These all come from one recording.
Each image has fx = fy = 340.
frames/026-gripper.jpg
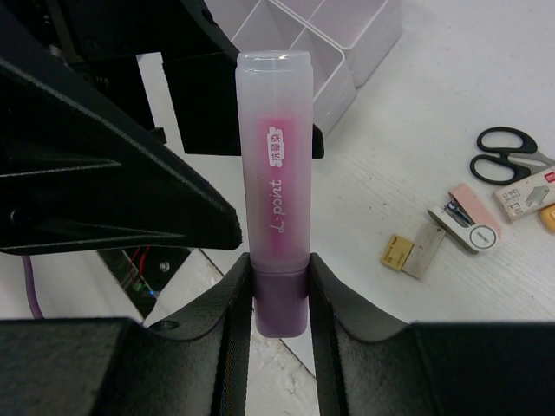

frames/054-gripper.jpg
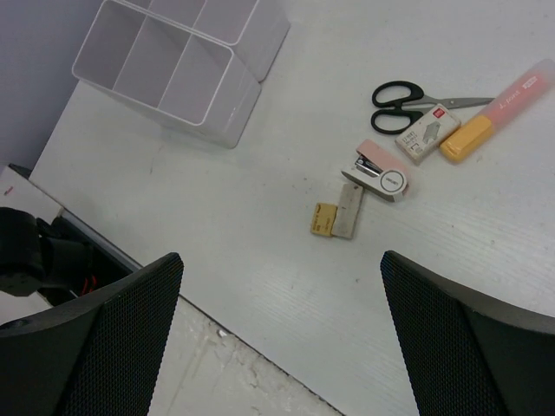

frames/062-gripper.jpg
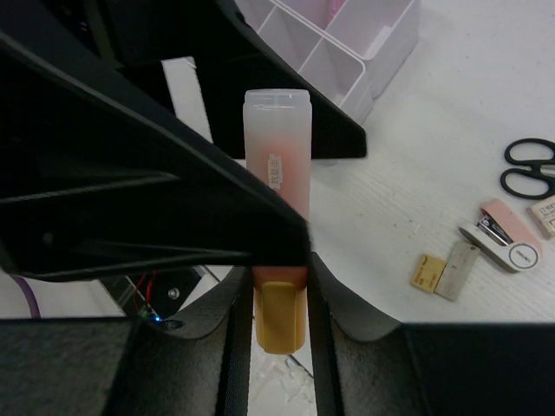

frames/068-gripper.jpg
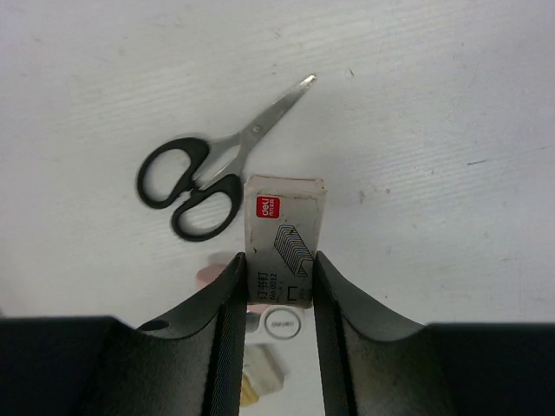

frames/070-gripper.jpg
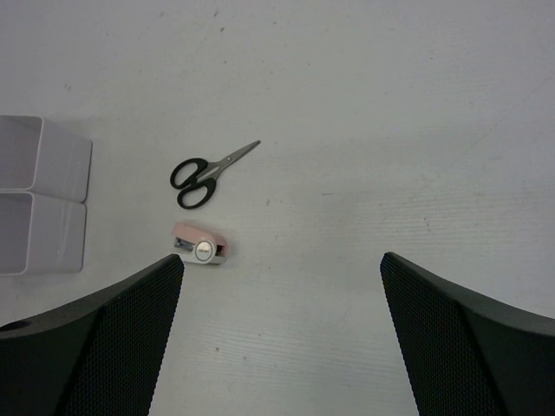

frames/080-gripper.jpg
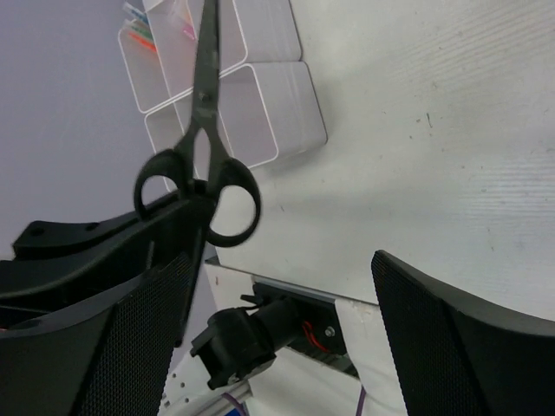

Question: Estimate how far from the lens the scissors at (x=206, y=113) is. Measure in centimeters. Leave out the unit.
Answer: 15.5

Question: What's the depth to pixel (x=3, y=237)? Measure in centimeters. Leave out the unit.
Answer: 53.4

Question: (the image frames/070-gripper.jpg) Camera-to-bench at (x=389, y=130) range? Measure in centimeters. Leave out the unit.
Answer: 32.4

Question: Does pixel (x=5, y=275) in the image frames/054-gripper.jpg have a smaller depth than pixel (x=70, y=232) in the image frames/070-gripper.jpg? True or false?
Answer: true

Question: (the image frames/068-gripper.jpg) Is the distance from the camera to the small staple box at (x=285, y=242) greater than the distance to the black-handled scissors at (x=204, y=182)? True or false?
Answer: false

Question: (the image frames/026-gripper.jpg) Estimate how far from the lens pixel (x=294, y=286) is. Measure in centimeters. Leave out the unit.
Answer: 13.2

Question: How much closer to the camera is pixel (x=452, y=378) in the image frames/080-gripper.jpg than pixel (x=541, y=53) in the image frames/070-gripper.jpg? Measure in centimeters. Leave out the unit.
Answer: 20.6

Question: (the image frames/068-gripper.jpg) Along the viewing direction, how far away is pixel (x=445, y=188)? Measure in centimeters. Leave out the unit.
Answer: 18.7

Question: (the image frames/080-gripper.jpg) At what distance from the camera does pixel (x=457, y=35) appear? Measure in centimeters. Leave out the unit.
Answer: 23.9

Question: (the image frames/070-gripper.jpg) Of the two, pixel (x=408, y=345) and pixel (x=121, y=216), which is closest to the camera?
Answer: pixel (x=408, y=345)

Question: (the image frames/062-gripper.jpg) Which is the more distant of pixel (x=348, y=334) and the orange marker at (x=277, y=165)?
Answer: orange marker at (x=277, y=165)

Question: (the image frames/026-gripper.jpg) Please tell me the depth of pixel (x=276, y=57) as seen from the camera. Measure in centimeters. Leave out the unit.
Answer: 9.7

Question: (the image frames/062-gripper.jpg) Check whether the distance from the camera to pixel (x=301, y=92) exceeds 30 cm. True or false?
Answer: false

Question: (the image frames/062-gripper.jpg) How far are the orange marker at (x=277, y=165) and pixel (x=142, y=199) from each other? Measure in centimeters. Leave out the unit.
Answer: 5.1

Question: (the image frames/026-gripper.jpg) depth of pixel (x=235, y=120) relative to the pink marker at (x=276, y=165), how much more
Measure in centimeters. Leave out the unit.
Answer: 5.3

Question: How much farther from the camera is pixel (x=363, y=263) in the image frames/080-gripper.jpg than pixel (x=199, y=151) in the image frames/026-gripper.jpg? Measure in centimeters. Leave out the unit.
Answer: 20.1

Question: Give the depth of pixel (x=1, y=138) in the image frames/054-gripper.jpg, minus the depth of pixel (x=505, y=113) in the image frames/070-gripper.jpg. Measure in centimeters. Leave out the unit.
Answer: 28.8

